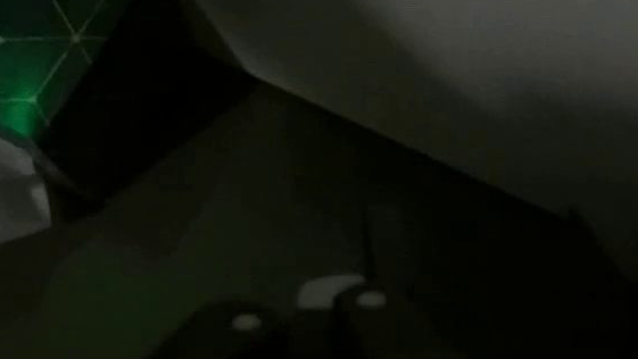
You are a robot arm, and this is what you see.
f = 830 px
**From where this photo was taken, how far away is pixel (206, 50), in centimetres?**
58.8 centimetres

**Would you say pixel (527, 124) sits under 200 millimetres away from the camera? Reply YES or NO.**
NO

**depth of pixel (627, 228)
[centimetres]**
51.1 centimetres

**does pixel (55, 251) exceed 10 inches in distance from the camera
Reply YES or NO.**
YES

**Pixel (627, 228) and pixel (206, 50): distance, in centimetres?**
30.5 centimetres

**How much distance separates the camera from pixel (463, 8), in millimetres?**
378 millimetres

